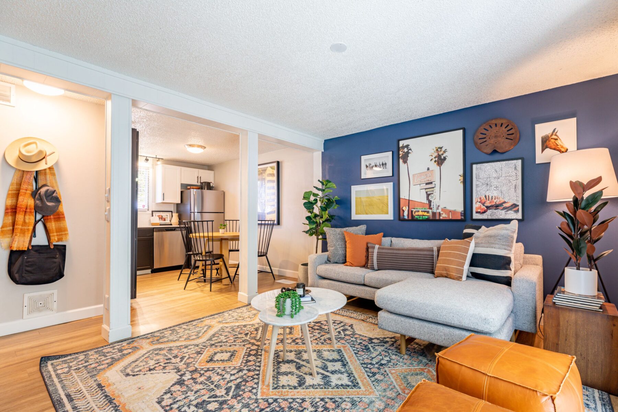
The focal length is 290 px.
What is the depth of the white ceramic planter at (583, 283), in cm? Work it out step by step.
Opposite edges: (564, 281), (597, 281)
Actual size ≈ 23.2 cm
Apparent size = 597 − 564 = 33 px
Depth = focal length × actual size / apparent size = 290 × 23.2 / 33 = 203.9 cm
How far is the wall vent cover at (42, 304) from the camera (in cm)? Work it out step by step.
Opposite edges: (23, 304), (56, 304)
Actual size ≈ 33.3 cm
Apparent size = 56 − 23 = 33 px
Depth = focal length × actual size / apparent size = 290 × 33.3 / 33 = 292.6 cm
